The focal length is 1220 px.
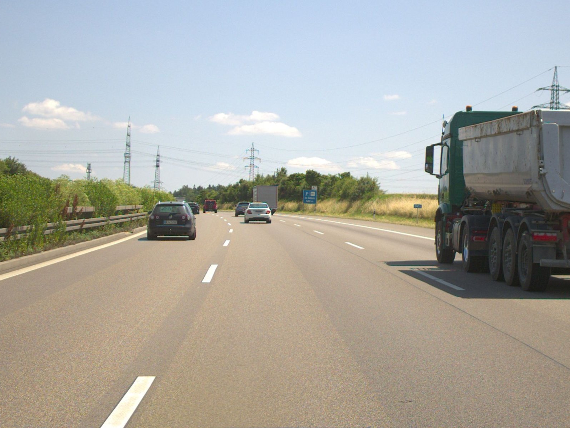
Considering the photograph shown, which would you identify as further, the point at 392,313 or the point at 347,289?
the point at 347,289

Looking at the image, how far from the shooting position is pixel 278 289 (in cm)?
2022

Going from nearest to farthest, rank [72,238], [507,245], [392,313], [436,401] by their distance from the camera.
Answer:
[436,401]
[392,313]
[507,245]
[72,238]

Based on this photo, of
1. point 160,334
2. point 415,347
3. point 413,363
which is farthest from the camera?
point 160,334

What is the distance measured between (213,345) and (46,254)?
16.9 metres

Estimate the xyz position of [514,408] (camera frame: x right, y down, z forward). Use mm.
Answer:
(1692, 1418, 8988)

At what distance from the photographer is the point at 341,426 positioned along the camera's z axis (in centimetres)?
817

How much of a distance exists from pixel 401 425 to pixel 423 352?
12.8ft

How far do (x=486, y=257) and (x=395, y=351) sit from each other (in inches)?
512

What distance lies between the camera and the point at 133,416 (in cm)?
850

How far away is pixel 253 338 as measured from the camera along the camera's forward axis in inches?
521

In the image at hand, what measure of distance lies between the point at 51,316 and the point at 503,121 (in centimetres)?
1115

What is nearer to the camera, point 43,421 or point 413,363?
point 43,421

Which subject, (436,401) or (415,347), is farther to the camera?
(415,347)

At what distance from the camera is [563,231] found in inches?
759

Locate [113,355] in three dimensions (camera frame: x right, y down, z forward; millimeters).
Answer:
(-1637, 1342, 11670)

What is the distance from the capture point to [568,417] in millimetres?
8575

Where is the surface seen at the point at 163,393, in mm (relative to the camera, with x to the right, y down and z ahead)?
(-949, 1386, 9526)

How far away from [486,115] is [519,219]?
22.5ft

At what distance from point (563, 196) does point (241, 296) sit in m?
5.19

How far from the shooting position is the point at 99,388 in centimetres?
980

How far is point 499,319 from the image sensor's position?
15.6 m

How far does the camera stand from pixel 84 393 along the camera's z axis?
31.2ft
